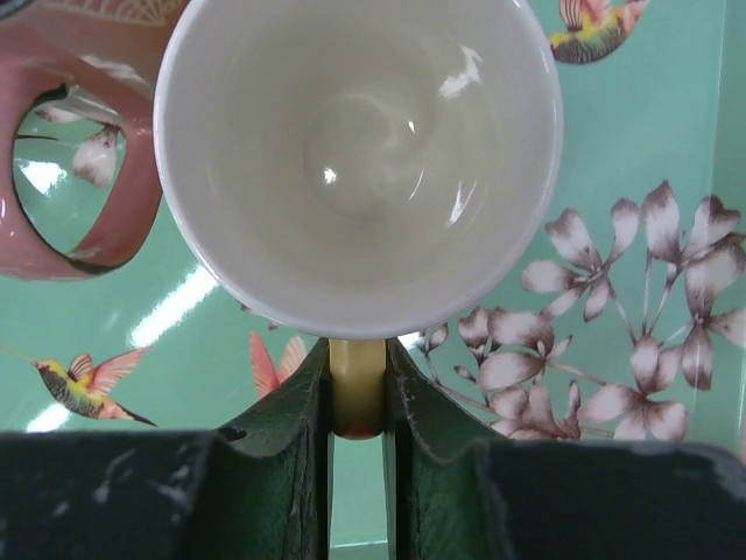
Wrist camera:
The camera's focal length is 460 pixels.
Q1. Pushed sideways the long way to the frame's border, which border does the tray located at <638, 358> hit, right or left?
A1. left

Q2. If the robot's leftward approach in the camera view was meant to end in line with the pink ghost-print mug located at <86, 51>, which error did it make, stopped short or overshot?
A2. stopped short

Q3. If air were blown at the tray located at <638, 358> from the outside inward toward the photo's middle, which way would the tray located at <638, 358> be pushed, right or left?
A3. left

